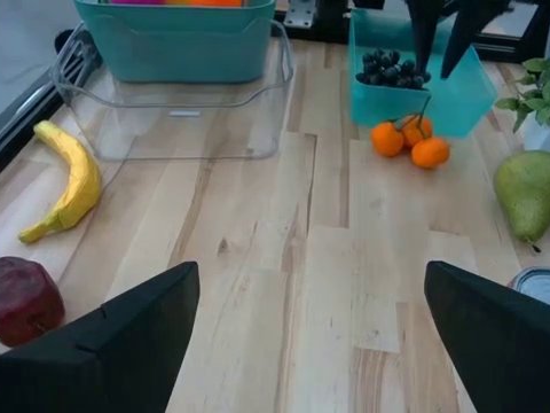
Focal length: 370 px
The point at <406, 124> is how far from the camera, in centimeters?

47.3 centimeters

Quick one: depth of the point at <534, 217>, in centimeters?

37.7 centimeters

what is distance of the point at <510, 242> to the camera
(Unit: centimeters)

39.6 centimeters

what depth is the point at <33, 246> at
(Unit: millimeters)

369 millimeters

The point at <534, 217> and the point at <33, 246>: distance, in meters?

0.509 meters

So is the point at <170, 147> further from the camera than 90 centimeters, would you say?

nope

